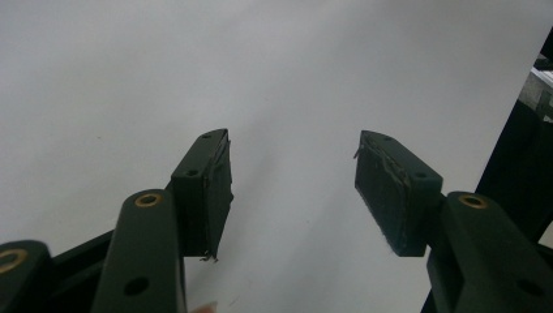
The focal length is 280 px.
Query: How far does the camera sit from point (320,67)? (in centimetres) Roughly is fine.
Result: 19 centimetres.
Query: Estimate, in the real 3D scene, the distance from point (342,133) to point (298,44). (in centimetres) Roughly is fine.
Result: 7 centimetres.
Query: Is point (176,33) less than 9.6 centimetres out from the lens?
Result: No.
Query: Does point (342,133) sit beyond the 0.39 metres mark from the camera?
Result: No.
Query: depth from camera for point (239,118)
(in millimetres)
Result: 167 millimetres.
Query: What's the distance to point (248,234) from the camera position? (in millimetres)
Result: 147 millimetres.
